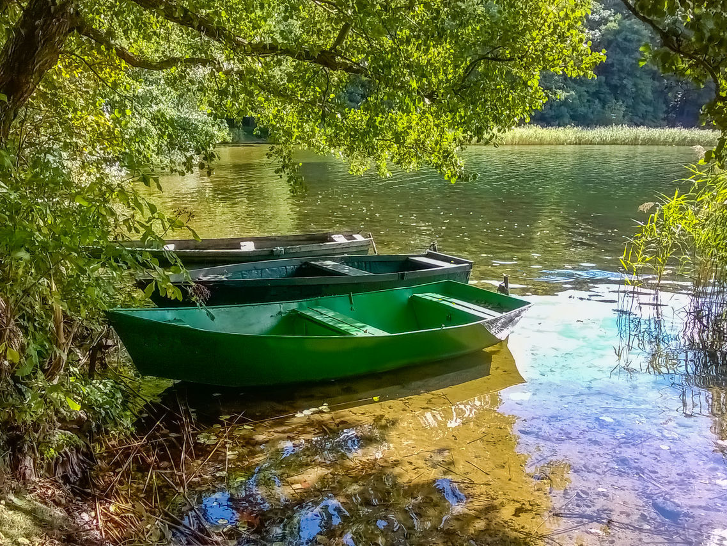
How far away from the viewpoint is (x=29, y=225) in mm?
2484

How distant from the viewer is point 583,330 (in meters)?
8.70

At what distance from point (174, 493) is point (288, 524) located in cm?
87

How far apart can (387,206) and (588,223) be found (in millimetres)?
6106

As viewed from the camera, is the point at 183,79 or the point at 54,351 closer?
the point at 54,351

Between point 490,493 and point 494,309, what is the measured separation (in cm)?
361

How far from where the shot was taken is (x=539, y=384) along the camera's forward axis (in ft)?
22.7

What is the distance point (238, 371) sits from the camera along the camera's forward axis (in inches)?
229

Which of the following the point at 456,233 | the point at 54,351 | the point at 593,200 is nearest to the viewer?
the point at 54,351

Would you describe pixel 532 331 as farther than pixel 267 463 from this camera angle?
Yes

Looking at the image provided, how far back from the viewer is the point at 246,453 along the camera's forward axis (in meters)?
5.00

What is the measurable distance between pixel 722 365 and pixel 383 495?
4.96m

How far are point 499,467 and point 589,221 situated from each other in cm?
1336

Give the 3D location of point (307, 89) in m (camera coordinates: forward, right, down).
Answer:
(6.17, -0.57, -1.88)

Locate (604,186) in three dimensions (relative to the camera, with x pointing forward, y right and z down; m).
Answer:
(22.71, 9.01, -3.23)

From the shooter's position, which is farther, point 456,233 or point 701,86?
point 456,233

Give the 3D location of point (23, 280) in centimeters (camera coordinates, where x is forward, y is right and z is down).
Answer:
(309, -177, 4)

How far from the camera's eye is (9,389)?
131 inches

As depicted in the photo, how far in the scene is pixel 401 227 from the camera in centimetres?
1613

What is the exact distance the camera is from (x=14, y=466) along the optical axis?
11.1ft

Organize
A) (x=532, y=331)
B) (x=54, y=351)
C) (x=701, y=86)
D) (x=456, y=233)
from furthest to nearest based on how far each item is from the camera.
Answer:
1. (x=456, y=233)
2. (x=532, y=331)
3. (x=54, y=351)
4. (x=701, y=86)

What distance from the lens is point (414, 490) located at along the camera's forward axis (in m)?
4.59

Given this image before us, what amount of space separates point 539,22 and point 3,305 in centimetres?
497
